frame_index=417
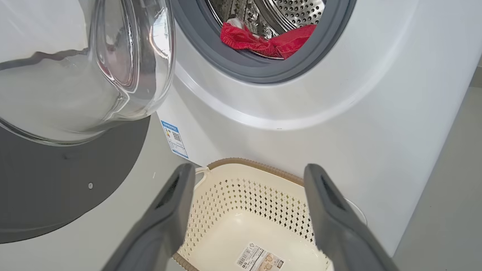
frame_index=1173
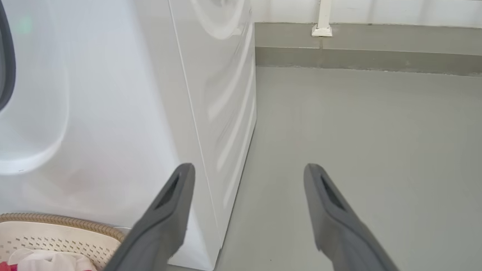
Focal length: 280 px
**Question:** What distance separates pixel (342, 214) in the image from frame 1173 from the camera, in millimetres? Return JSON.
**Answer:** {"estimate_mm": 80}

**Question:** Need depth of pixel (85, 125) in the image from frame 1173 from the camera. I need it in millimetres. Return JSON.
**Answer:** {"estimate_mm": 270}

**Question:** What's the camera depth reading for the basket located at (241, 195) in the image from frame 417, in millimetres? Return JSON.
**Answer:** {"estimate_mm": 620}

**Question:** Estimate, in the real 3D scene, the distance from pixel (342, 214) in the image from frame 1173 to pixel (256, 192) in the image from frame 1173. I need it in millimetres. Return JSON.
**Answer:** {"estimate_mm": 545}

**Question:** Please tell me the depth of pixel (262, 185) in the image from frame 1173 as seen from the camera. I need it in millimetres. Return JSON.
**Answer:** {"estimate_mm": 630}

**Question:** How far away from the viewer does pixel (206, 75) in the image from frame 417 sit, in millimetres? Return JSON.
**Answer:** {"estimate_mm": 555}

